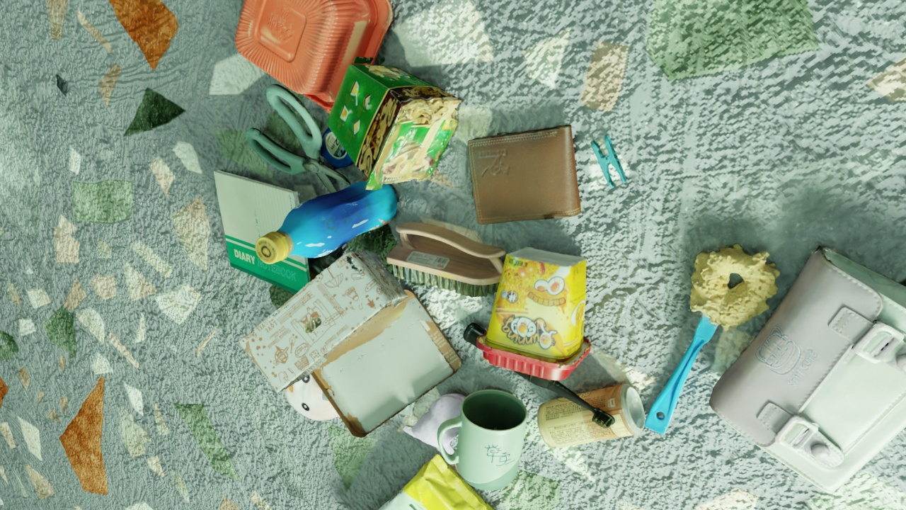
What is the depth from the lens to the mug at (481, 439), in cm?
83.2
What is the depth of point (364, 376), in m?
0.88
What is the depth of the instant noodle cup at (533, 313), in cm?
73.3
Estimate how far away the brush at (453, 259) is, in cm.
78.5
